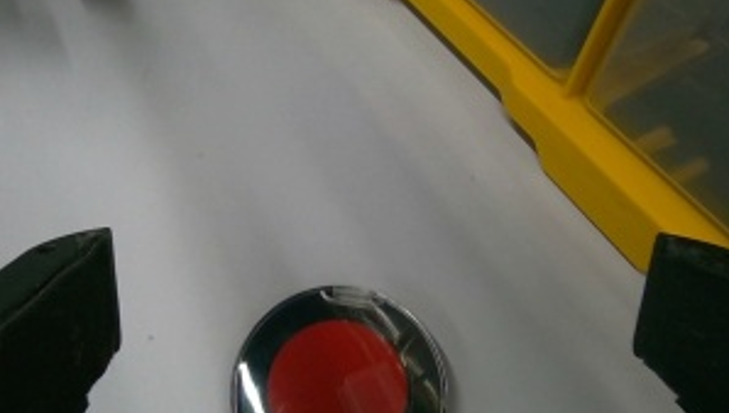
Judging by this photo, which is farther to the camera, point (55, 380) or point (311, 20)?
point (311, 20)

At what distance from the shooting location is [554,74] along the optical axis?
0.194m

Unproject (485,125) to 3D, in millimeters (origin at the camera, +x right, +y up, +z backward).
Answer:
(48, 32, -218)

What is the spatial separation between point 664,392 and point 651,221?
2.01 inches

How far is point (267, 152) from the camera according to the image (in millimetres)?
209

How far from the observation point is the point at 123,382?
0.160 metres

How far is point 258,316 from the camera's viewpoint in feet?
0.568

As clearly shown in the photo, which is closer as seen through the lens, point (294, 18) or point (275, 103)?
point (275, 103)

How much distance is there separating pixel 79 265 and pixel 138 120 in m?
0.160

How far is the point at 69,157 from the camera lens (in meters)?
0.205

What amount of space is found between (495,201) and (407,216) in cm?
3.3

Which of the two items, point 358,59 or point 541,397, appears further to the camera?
point 358,59

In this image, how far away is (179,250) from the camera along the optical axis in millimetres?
185

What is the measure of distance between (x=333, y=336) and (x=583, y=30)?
0.414ft

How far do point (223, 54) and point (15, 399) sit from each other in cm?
20.2

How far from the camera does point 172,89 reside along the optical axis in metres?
0.226

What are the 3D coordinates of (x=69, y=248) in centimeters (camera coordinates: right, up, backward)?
(-4.4, -0.6, -7.6)

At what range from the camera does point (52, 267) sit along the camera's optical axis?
70 millimetres

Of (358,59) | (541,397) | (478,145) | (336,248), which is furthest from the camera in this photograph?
(358,59)

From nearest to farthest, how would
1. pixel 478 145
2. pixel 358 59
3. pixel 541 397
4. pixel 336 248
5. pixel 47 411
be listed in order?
pixel 47 411
pixel 541 397
pixel 336 248
pixel 478 145
pixel 358 59

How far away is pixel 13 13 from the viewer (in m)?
0.252

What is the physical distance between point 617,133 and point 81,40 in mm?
233

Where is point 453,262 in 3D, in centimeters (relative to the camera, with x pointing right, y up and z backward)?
(3.0, -1.9, -18.5)
